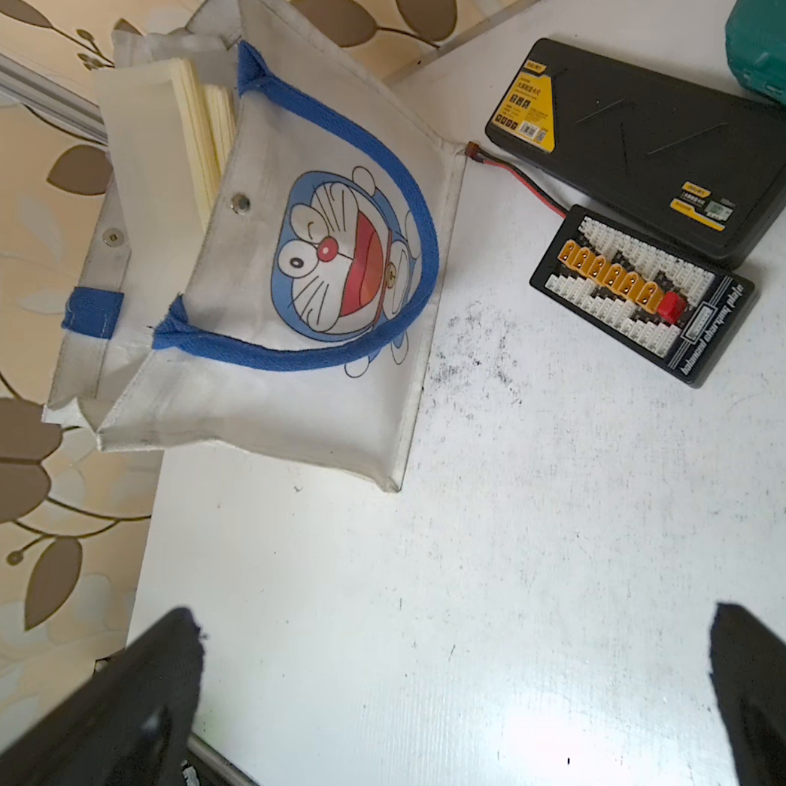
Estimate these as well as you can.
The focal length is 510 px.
Operator: Camera view: the canvas bag at (x=275, y=362) left or right of the gripper?
Robot: Left
Operator: How much approach distance remains between the fingertips and the canvas bag at (x=275, y=362)?
Robot: 22.2 cm
